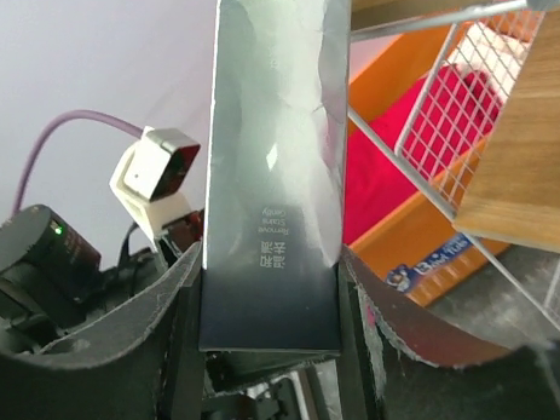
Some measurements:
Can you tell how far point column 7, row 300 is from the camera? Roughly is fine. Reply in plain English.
It's roughly 30 cm from the lens.
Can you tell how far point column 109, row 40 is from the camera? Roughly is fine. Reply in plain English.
It's roughly 54 cm from the lens.
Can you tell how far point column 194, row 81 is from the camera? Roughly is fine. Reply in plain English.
It's roughly 60 cm from the lens.
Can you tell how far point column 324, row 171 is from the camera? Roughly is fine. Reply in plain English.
It's roughly 13 cm from the lens.
